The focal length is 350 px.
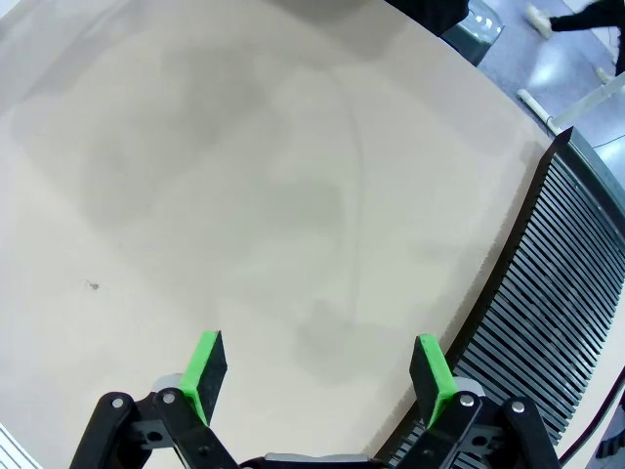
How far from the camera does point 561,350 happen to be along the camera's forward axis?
26.8 cm

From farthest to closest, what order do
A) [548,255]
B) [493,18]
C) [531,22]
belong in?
[531,22] → [493,18] → [548,255]

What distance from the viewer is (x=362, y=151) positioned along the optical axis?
0.956ft

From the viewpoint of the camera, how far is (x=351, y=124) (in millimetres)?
294

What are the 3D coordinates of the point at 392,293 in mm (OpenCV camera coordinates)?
(65, 40, 276)

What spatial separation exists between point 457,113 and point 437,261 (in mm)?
153

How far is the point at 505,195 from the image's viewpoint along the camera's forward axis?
30.9cm

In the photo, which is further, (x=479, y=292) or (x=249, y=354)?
(x=479, y=292)

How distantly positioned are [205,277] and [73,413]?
0.17 m

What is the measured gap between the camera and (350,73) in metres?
0.30

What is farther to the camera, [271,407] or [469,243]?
[469,243]

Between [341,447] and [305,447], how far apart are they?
30 millimetres

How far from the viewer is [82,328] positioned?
0.23m

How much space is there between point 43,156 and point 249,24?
0.23m

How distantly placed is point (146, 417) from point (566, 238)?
36.8 cm

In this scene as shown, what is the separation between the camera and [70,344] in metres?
0.23

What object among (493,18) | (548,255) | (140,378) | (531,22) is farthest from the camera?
(531,22)

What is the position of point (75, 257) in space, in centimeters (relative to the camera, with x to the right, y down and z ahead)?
(-19.3, 1.1, 24.1)

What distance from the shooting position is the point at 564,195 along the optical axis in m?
0.29

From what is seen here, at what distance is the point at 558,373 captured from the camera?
263 mm

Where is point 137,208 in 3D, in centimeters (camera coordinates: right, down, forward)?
(-14.0, -2.8, 25.5)

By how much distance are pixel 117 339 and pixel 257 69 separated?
259mm
